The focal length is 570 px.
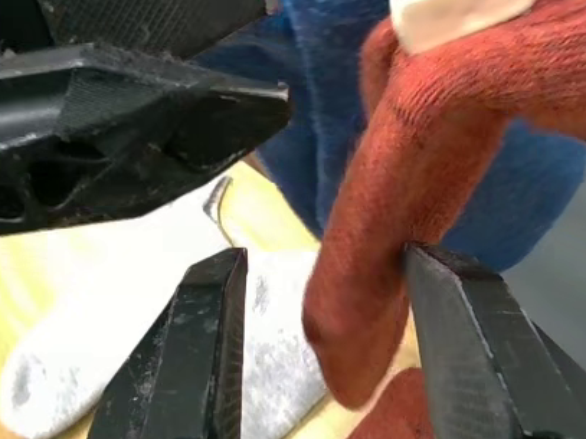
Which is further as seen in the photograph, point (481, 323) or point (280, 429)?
point (280, 429)

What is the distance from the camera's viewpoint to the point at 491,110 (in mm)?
84

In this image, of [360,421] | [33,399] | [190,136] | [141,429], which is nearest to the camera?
[141,429]

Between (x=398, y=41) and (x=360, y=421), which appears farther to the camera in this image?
(x=360, y=421)

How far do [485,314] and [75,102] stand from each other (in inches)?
2.38

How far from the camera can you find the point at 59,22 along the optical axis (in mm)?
110

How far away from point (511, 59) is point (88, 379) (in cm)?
28.2

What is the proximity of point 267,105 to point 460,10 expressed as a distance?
0.03 metres

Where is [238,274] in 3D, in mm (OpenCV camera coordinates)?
(-8, 8, 87)

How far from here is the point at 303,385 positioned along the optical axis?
9.89 inches

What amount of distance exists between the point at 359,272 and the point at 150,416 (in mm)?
57

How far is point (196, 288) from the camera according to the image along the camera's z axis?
0.08 metres

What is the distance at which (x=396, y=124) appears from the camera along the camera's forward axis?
89mm

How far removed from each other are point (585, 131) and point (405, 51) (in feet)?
0.10

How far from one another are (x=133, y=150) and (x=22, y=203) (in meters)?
0.02

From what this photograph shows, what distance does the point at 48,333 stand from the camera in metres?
0.33

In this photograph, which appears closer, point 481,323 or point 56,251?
point 481,323

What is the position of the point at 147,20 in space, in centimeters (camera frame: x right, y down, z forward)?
(-3.0, -4.1, 11.4)

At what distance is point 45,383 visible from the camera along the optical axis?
0.31 m

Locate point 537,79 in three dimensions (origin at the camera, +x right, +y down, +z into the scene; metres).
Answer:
(0.033, -0.019, 0.076)

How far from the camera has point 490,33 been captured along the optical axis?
0.08 metres

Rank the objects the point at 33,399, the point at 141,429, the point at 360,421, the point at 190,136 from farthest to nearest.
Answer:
the point at 33,399 → the point at 360,421 → the point at 190,136 → the point at 141,429

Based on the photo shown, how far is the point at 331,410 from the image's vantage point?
24.7 cm
